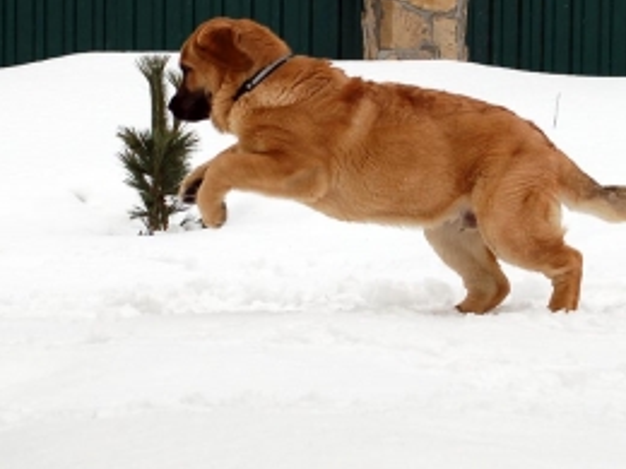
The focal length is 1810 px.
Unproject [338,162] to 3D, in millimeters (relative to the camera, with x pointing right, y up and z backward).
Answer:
(83, 237, -5923)

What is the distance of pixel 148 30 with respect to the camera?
40.8ft

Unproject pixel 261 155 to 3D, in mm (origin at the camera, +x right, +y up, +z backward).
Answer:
(-169, 260, -5911)

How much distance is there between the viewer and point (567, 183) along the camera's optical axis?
596cm

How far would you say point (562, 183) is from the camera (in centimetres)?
594

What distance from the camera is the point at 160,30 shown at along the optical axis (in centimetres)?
1246

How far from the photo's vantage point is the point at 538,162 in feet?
19.3

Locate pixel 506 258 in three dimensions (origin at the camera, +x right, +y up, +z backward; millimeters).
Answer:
(624, -77, -5871)

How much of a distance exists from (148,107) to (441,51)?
2.31 metres

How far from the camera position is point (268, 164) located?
586cm

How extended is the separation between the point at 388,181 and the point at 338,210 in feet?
0.67

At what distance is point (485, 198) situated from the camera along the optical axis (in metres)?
5.84

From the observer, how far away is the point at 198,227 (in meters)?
8.81

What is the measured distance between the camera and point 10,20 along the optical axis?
40.6 ft
